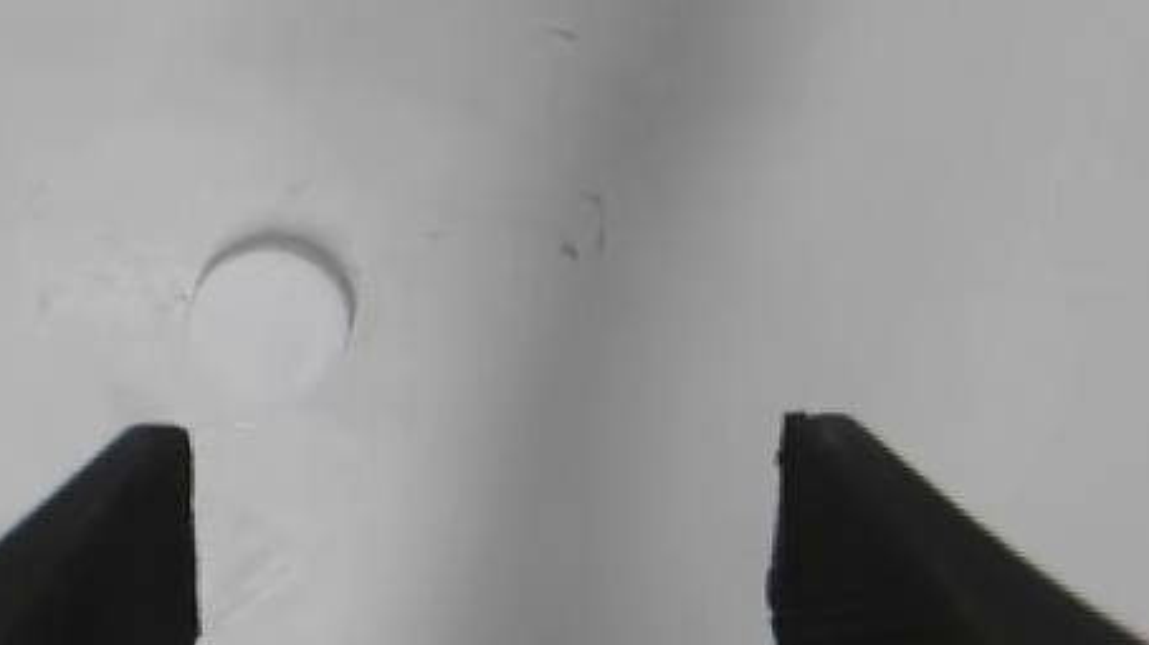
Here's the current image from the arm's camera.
- the cap at column 274, row 309 measured width: 4 cm
- depth at the cap at column 274, row 309: 31 cm
